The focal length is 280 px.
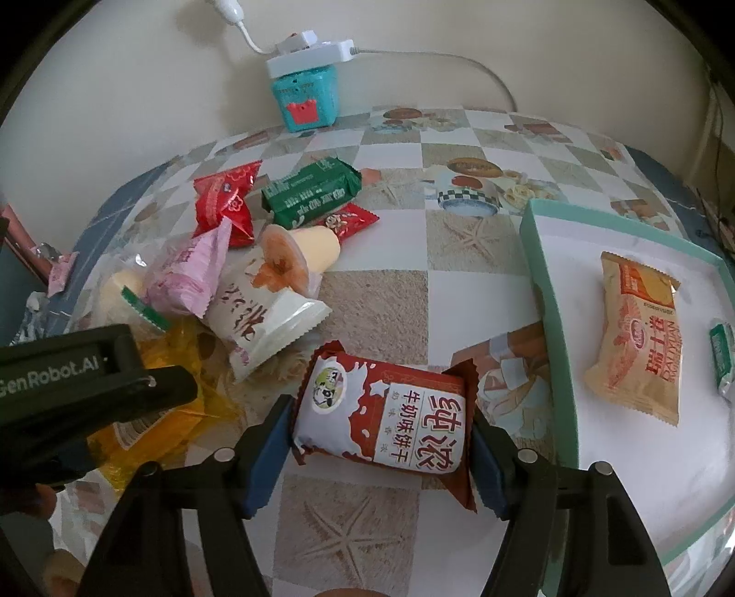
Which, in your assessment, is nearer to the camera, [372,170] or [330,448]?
[330,448]

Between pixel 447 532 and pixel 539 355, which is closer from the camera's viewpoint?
pixel 447 532

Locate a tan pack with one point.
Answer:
[639,340]

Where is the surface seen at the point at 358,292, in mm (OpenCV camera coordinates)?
(-9, -19, 168)

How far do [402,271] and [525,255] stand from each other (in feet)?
0.285

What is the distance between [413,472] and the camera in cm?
9.3

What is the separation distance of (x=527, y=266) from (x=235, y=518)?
0.644 feet

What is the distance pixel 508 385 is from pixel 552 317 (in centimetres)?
4.2

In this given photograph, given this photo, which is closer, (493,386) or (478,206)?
(493,386)

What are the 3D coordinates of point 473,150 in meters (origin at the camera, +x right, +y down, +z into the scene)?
(0.106, -0.183, 0.244)

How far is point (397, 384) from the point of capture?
104 millimetres

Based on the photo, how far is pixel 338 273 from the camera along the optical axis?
0.178m

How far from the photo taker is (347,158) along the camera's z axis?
0.255m

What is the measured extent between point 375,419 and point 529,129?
1.334ft

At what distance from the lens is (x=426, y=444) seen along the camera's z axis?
0.093 metres

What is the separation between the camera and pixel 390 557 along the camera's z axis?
96 mm

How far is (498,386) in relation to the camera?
0.429 feet

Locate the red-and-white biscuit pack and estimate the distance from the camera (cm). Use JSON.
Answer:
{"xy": [384, 416], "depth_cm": 9.9}

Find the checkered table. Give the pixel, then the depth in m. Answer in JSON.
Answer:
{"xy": [381, 303], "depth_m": 0.163}

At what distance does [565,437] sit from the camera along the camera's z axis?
0.319 feet
